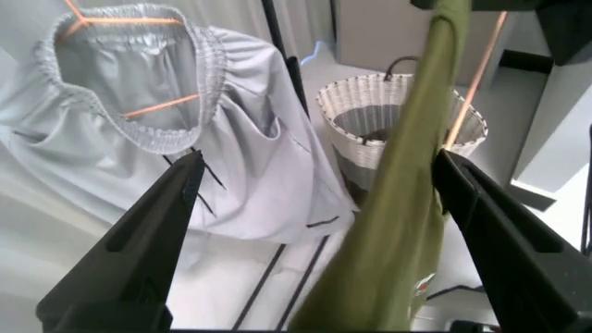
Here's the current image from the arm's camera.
Operator: Camera-to-point at (559, 148) range?
Robot: 91.5 centimetres.
Operator: Estimate depth: the point at (505, 163).
Robot: 127.5 centimetres.
Operator: What is the depth value of the point at (229, 98)?
Robot: 40.7 centimetres.
